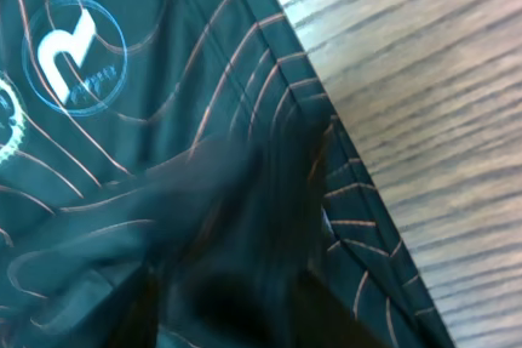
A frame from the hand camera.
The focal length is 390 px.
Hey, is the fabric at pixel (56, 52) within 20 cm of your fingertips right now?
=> Yes.
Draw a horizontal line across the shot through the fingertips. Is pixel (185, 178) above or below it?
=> Above.
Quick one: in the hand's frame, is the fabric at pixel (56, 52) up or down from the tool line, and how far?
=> Up: 3.9 cm.
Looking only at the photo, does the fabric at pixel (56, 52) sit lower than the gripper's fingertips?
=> No.
